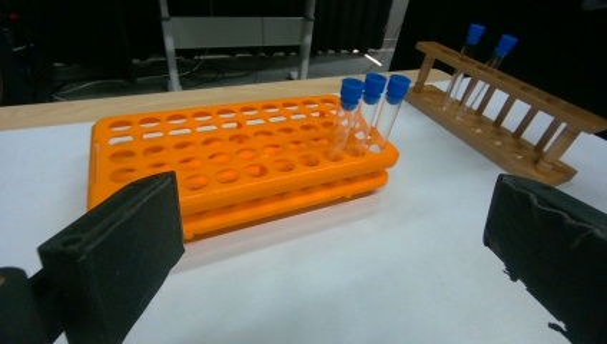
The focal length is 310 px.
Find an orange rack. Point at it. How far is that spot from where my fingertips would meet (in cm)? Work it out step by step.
Where the fingertips would meet: at (330, 193), depth ≈ 11.4 cm
Orange rack: at (244, 151), depth ≈ 25.8 cm
Ahead = object depth - fingertip depth = 25.8 - 11.4 = 14.4 cm
Right of the fingertips ≈ -5.9 cm
Down from the fingertips ≈ -2.5 cm
Total distance = √(ahead² + right² + down²) = √(14.4² + (-5.9)² + (-2.5)²) = 15.8 cm
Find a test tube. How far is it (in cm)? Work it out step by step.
Location: (398, 82)
Edge pixels: (373, 150), (401, 75)
Span in the image = √((401 - 373)² + (150 - 75)²) = 80 px
Actual span ≈ 6.6 cm
Depth = focal length · actual span / span in the image = 310 · 6.6 / 80 = 25.6 cm
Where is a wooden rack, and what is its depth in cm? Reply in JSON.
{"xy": [530, 161], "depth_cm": 36.2}
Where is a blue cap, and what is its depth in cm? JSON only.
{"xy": [375, 80], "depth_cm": 22.7}
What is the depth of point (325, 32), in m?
2.37
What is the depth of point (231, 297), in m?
0.21
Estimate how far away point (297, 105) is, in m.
0.33
